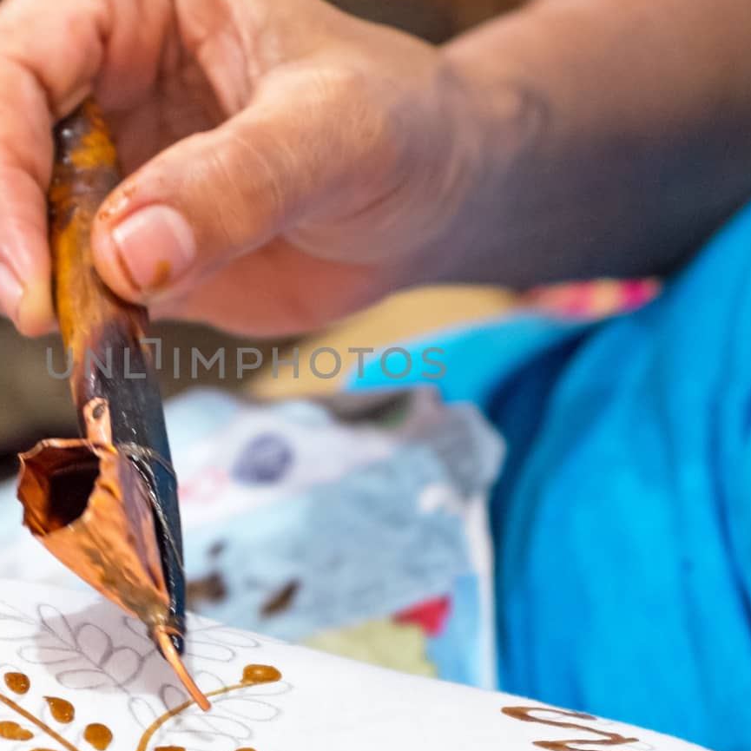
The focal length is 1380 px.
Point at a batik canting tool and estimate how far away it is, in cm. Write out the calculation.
Position in the image: (117, 419)
Edge pixels: (67, 120), (200, 708)
Apparent size = sqrt((200 - 67)^2 + (708 - 120)^2) = 603 px
Real size: about 11.9 cm
Depth = focal length * real size / apparent size = 1380 * 11.9 / 603 = 27.2 cm
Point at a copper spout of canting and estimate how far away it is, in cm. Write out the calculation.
Position in the image: (103, 525)
Edge pixels: (55, 439), (203, 708)
Apparent size = sqrt((203 - 55)^2 + (708 - 439)^2) = 307 px
Real size: about 5.8 cm
Depth = focal length * real size / apparent size = 1380 * 5.8 / 307 = 26.1 cm
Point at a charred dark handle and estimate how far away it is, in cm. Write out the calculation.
Position in the image: (111, 332)
Edge pixels: (62, 124), (182, 648)
Apparent size = sqrt((182 - 62)^2 + (648 - 124)^2) = 538 px
Real size: about 11.8 cm
Depth = focal length * real size / apparent size = 1380 * 11.8 / 538 = 30.3 cm
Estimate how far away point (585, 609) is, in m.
0.362
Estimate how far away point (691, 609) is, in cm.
34.6
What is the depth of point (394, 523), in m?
0.405
